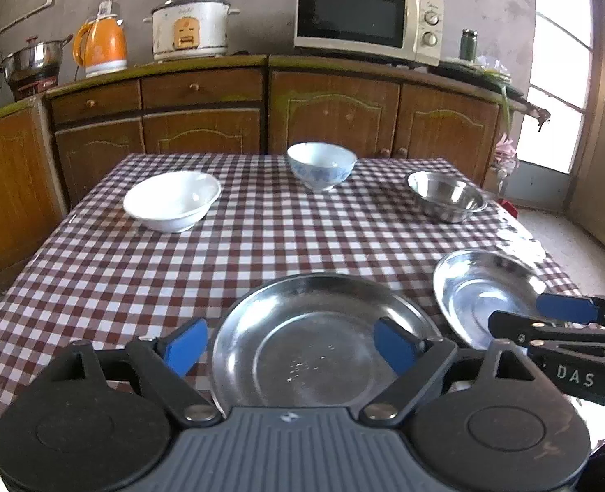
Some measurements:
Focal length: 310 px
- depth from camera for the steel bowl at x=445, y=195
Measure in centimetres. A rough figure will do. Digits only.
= 57
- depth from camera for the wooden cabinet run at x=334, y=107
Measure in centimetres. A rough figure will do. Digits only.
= 80
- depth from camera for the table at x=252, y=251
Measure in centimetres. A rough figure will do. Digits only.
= 41
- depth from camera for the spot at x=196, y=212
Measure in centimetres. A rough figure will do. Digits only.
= 39
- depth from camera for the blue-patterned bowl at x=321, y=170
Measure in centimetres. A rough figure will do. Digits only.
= 51
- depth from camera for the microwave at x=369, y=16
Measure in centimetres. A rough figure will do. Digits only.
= 71
